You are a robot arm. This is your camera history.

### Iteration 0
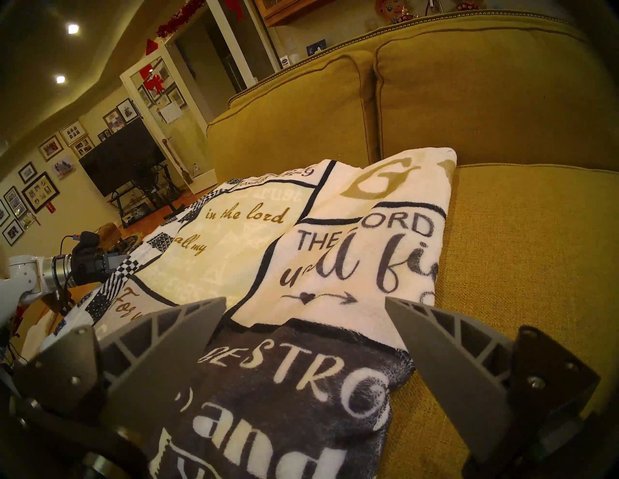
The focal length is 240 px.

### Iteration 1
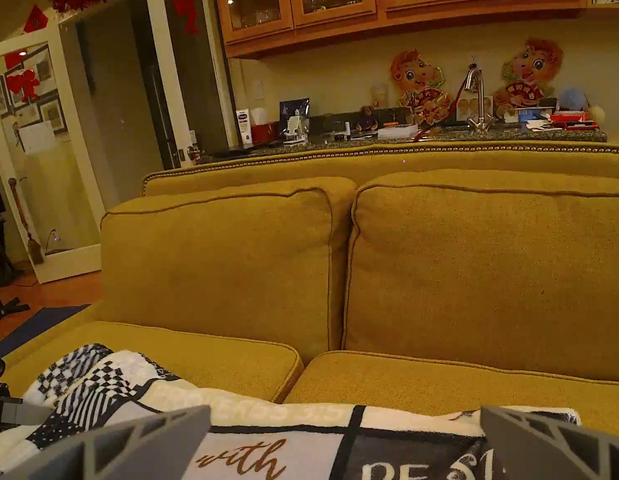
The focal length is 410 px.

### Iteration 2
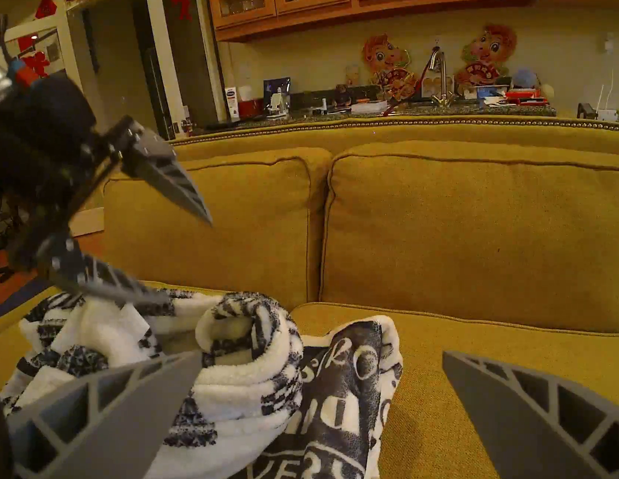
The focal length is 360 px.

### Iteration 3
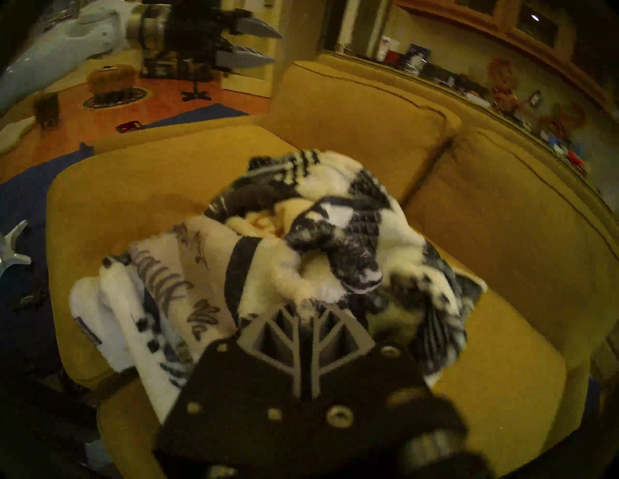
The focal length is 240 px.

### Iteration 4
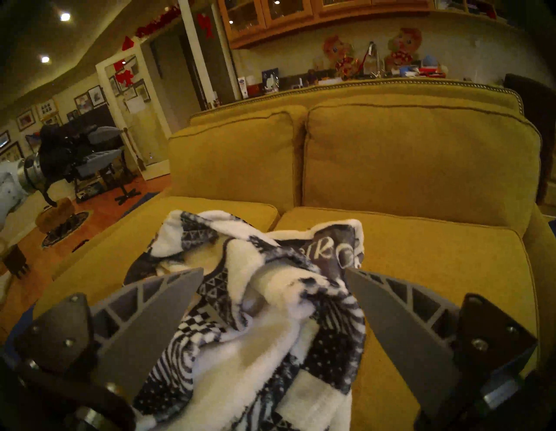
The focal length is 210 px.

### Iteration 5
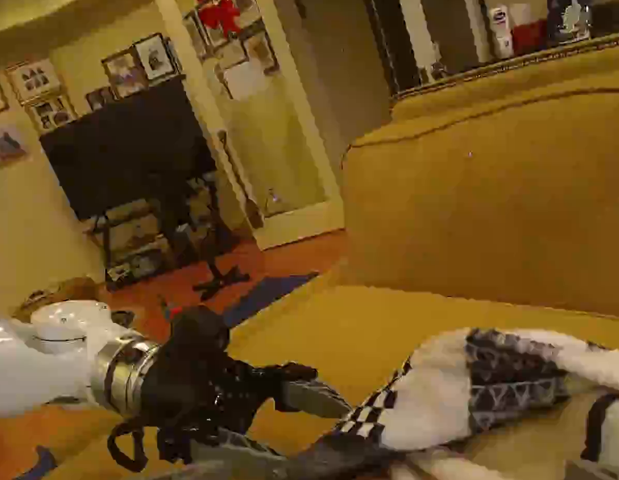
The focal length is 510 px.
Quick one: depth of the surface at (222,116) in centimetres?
405.2 centimetres.
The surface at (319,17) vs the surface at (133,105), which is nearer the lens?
The surface at (319,17).
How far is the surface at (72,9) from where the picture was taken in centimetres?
459.5 centimetres.
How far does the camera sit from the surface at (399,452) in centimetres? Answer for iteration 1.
30.7 centimetres.
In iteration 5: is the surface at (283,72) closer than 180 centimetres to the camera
No.
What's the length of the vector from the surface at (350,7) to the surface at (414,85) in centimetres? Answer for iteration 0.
185.4 centimetres.
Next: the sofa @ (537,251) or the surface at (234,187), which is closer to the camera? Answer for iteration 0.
The sofa @ (537,251).
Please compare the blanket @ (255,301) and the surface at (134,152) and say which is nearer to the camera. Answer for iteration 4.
The blanket @ (255,301).
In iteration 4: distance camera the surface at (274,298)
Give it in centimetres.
16.9 centimetres.
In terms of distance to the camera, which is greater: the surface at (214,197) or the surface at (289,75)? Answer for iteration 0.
The surface at (289,75).
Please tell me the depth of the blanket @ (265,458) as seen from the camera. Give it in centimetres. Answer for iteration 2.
28.6 centimetres.
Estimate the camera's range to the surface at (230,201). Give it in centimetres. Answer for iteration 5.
463.6 centimetres.
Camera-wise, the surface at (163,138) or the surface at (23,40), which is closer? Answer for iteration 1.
The surface at (23,40).
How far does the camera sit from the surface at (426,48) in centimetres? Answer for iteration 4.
133.5 centimetres.
